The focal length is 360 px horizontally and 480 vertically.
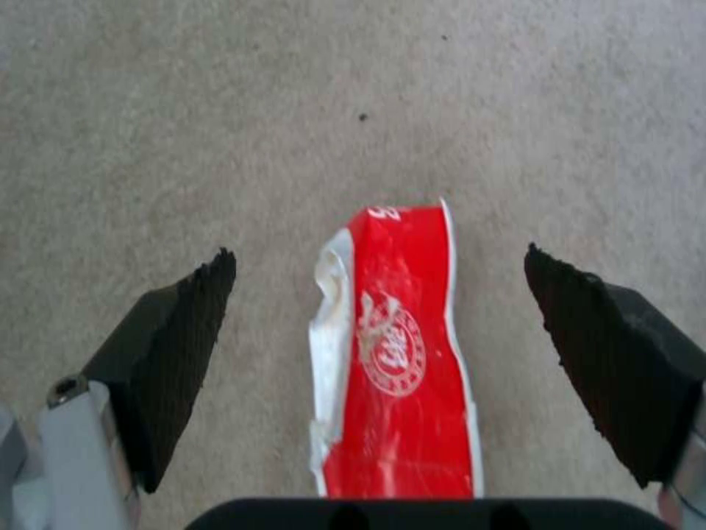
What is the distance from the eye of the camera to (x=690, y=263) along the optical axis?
241 millimetres

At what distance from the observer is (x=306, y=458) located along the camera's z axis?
20.5 cm

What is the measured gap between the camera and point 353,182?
25.5 centimetres

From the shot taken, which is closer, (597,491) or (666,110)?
(597,491)

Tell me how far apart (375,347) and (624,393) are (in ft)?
0.378

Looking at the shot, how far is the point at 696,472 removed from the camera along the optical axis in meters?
0.069

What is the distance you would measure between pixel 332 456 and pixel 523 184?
195 mm

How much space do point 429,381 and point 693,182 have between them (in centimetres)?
23.8

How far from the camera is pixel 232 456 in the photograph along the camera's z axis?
20.4cm

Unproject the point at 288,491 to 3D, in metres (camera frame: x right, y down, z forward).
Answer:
(-0.036, 0.096, 0.199)

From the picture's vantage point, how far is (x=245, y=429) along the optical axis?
0.208 m

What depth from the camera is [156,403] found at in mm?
77

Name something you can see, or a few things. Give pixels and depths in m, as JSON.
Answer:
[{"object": "red-white snack wrapper", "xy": [401, 360], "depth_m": 0.187}]

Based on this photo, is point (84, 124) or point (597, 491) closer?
point (597, 491)

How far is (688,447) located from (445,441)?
12.0cm

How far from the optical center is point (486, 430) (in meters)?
0.210

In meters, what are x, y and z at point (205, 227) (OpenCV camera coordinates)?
(-0.101, -0.018, 0.243)

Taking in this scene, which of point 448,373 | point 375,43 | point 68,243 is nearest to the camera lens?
point 448,373
